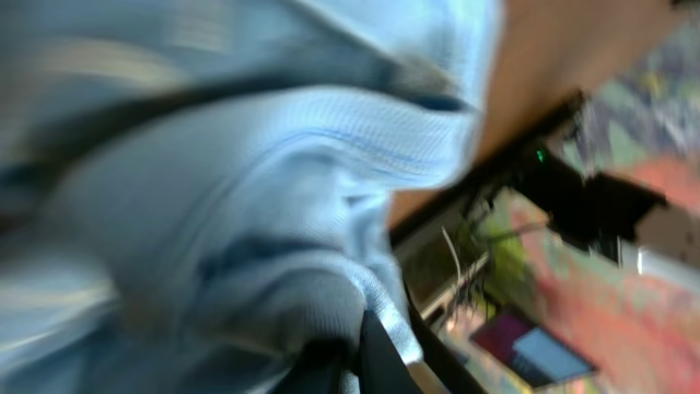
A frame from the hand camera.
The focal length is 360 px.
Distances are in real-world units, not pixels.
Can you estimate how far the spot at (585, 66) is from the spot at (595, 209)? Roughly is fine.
Approx. 18 centimetres
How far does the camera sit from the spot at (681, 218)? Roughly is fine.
Approx. 32 centimetres
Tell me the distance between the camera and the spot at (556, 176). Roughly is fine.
Approx. 40 centimetres
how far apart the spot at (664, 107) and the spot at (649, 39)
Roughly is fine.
Approx. 32 centimetres
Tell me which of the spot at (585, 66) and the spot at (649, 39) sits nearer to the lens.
The spot at (585, 66)
